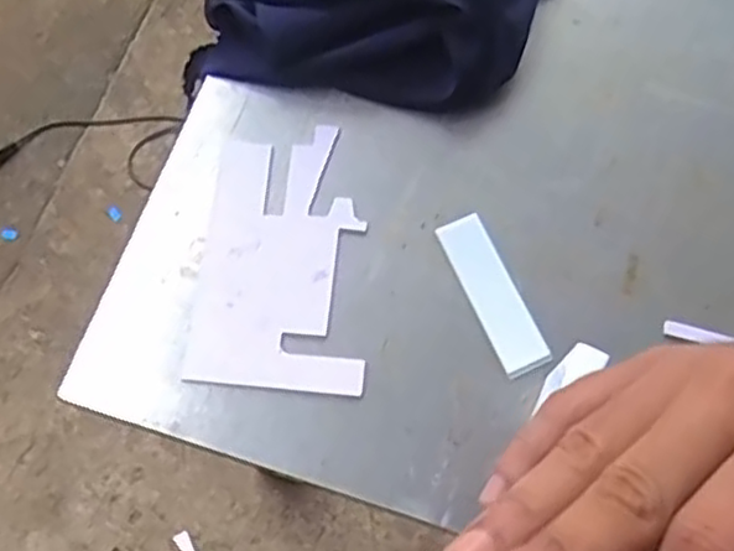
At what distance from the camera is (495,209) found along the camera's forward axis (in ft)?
2.270

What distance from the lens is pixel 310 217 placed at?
2.269ft

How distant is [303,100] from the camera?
73.7cm

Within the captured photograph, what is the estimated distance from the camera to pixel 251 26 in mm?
722

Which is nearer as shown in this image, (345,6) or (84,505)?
(345,6)

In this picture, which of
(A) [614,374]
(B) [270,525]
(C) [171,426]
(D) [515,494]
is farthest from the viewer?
(B) [270,525]

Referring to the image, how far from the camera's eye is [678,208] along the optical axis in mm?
704

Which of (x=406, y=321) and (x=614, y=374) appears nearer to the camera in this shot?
(x=614, y=374)

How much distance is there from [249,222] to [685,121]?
403 mm

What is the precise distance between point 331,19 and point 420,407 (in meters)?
0.342

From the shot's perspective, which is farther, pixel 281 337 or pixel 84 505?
pixel 84 505

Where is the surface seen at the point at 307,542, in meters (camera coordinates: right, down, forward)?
(-0.095, 0.430, 1.343)

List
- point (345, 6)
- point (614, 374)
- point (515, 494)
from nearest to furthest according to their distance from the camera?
point (515, 494), point (614, 374), point (345, 6)

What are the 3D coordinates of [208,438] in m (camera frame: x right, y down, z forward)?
(-0.120, 0.124, 0.635)

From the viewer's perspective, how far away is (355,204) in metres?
0.695

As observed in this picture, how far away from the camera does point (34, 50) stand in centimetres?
174.5

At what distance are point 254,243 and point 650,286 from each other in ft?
1.092

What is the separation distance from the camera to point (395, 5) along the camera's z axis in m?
0.698

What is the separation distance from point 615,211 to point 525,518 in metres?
0.533

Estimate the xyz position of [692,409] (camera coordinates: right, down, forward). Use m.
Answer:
(0.085, 0.035, 0.211)

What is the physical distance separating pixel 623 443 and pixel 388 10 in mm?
558

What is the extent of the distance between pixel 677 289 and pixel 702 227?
0.068 m

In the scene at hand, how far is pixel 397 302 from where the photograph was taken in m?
0.670
